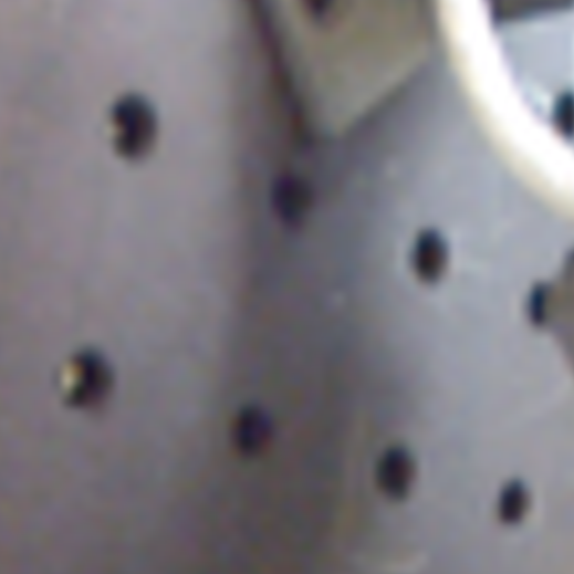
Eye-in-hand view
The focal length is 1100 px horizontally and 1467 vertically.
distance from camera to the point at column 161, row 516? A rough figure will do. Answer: About 14 cm
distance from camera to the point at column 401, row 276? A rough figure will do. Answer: About 16 cm
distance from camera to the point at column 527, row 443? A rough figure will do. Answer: About 17 cm
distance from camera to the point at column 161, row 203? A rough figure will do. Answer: About 14 cm
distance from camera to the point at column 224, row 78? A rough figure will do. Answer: About 14 cm
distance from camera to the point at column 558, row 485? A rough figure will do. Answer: About 18 cm
